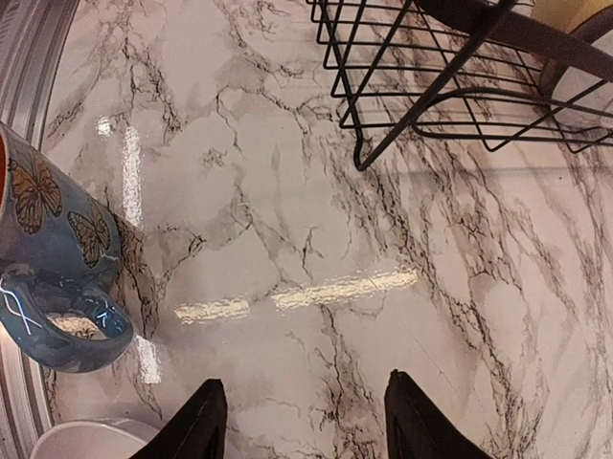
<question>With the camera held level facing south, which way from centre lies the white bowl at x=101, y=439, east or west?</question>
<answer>east</answer>
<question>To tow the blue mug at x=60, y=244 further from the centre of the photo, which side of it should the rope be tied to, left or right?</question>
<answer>left</answer>
